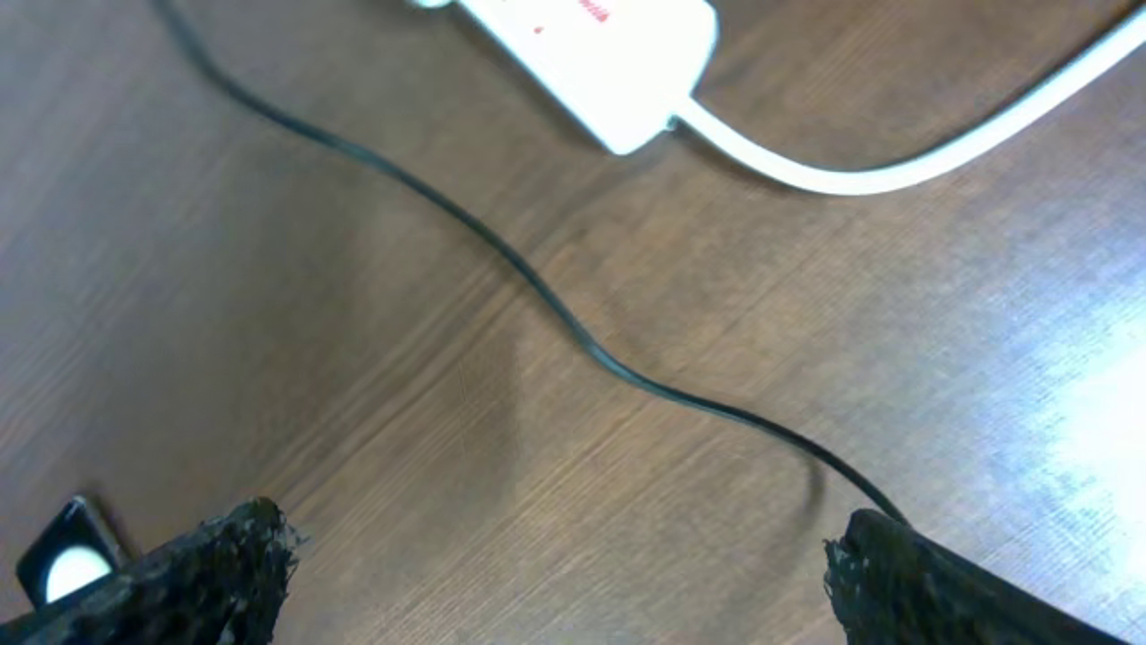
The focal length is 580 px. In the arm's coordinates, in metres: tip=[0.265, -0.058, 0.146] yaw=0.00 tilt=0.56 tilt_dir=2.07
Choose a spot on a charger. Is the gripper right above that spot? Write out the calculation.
Charger: at (615, 52)
Spot straight below the gripper: (678, 422)
Error right in the picture ≈ -0.021 m
Error up in the picture ≈ 0.152 m
Picture right, in the arm's axes = (cos(yaw), sin(yaw)) = (cos(0.00), sin(0.00)) = (1.000, 0.000)
Picture up, in the arm's axes = (-sin(yaw), cos(yaw)) = (0.000, 1.000)
Move = error right × picture right + error up × picture up = -0.021 × (1.000, 0.000) + 0.152 × (0.000, 1.000) = (-0.021, 0.152) m
Target = tip + move = (0.265, -0.058) + (-0.021, 0.152) = (0.244, 0.094) m
Length of the move = √((-0.021)² + 0.152²) = 0.153 m
Lined up (within 0.02 m)? 0.153 ≥ 0.02, so no
